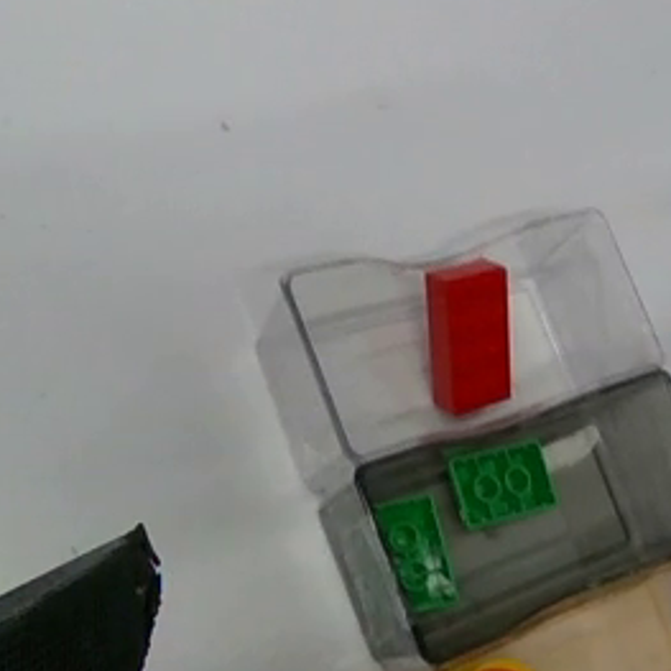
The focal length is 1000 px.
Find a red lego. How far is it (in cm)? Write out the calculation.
Position in the image: (468, 332)
Edges: (426, 339), (507, 336)
Span in pixels = √((507 − 426)² + (339 − 336)²) = 81 px
Physical span ≈ 3.7 cm
Depth = focal length × physical span / span in pixels = 1000 × 3.7 / 81 = 45.7 cm
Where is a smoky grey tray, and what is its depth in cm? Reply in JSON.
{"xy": [659, 491], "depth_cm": 47.7}
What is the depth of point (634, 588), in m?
0.49
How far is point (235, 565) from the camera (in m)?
0.41
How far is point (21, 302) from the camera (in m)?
0.40
